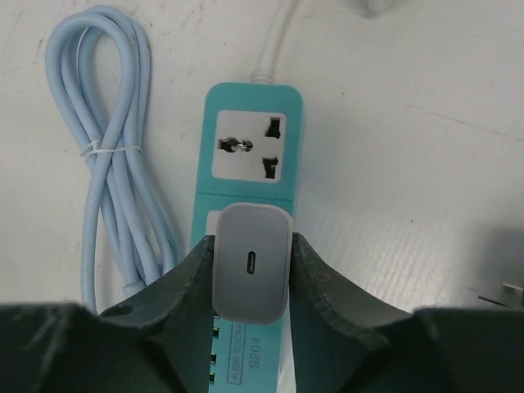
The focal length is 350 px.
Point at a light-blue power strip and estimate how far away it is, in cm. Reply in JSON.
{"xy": [246, 343], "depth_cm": 16.6}
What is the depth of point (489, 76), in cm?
17.6
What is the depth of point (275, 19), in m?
0.20
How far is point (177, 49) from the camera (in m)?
0.21
